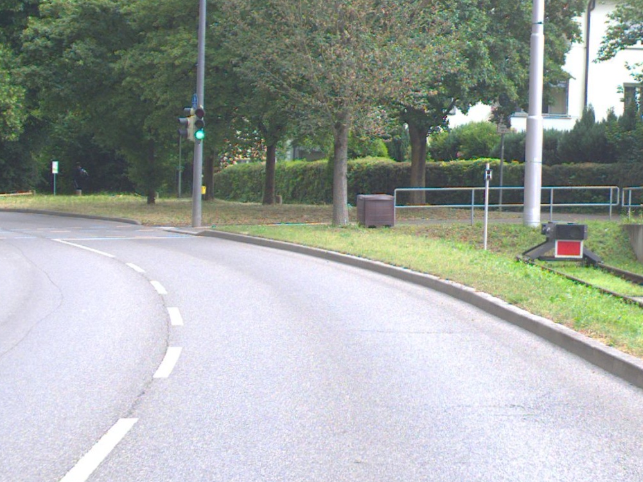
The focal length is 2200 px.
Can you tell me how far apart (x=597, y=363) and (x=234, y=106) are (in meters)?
45.1

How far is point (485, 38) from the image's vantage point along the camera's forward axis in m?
51.0

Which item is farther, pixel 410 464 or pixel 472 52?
pixel 472 52

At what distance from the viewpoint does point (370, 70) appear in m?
48.5

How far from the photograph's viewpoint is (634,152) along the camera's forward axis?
64951mm

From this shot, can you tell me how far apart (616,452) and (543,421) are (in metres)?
1.79

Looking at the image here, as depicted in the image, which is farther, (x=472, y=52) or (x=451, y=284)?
(x=472, y=52)

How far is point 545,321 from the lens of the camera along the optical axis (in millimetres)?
21920

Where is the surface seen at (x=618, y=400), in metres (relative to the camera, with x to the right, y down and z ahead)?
(2.06, 1.10, 15.22)

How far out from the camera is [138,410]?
14529 millimetres

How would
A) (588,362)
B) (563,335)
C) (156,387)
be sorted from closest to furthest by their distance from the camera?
(156,387) → (588,362) → (563,335)

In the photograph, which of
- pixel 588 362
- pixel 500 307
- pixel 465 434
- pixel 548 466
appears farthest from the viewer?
pixel 500 307

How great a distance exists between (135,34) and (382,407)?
52.8 metres

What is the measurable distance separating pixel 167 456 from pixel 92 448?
53 cm

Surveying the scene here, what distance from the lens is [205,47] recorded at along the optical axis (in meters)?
61.7

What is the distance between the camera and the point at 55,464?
11.8 metres

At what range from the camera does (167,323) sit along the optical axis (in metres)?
22.9

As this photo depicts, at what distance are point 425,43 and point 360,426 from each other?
33.7 meters

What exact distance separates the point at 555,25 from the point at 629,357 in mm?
36529

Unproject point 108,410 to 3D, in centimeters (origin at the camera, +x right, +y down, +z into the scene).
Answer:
(-139, 110, 1453)

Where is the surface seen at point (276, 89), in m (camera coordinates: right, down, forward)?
(-1.21, -4.08, 59.76)

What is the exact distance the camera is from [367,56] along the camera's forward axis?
47150 mm

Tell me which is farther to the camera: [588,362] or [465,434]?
[588,362]
